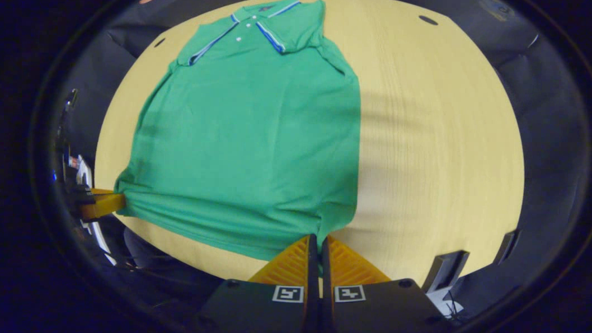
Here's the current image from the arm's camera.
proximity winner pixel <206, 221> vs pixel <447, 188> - Pixel <447, 188>
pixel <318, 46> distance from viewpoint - 8.0 inches
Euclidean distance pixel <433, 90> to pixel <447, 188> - 6.0 inches
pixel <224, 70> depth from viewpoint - 8.8 inches
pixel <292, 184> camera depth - 7.3 inches
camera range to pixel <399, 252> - 6.2 inches
